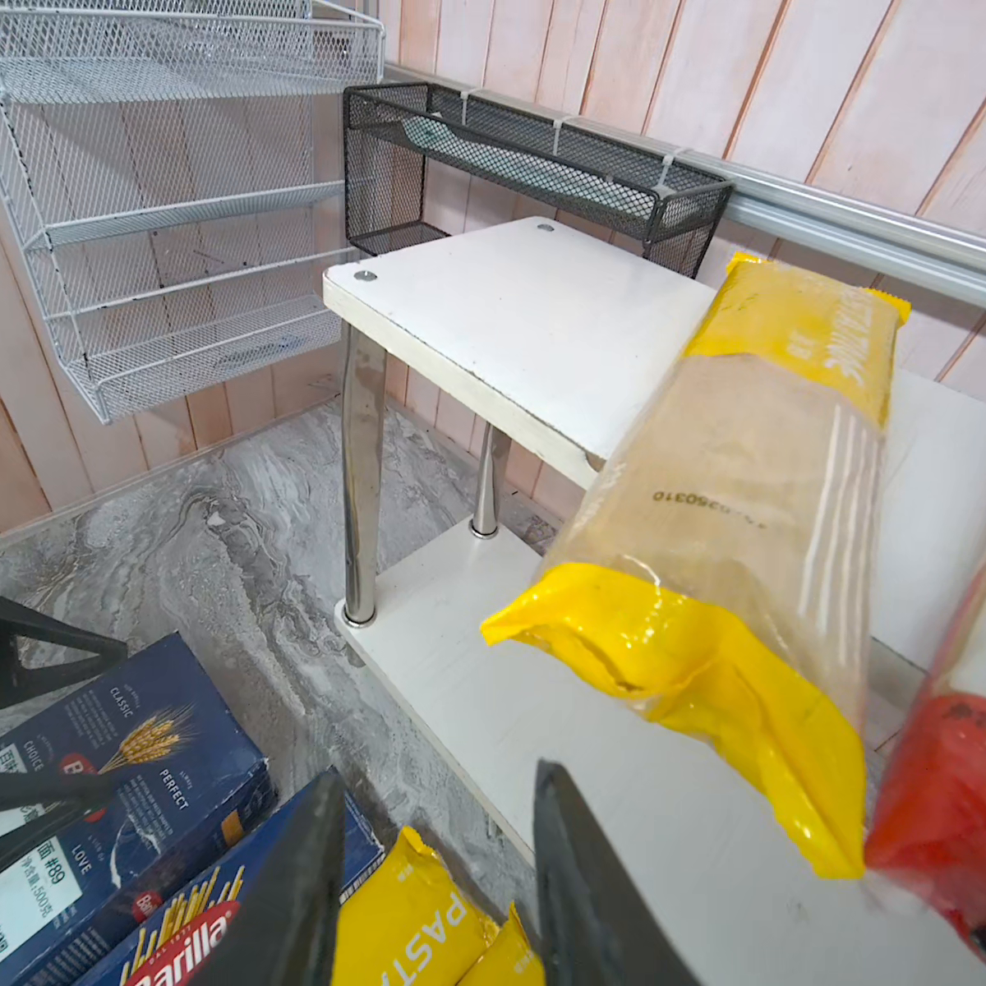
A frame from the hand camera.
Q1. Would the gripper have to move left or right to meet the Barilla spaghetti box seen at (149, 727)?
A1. left

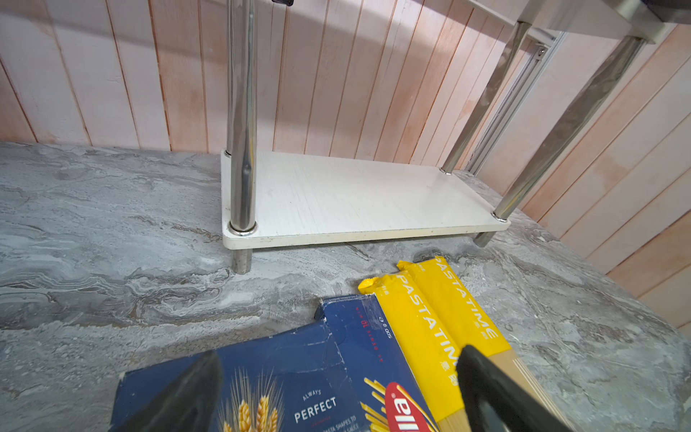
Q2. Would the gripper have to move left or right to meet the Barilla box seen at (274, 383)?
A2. left

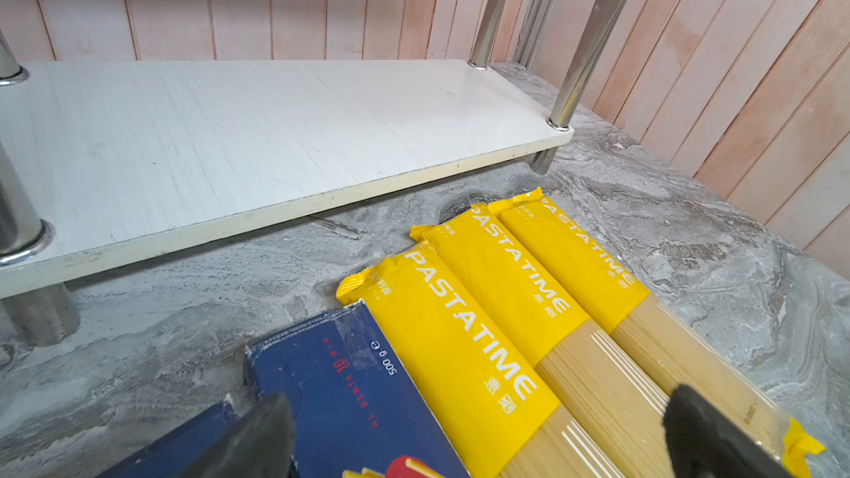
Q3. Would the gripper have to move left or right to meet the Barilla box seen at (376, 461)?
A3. left

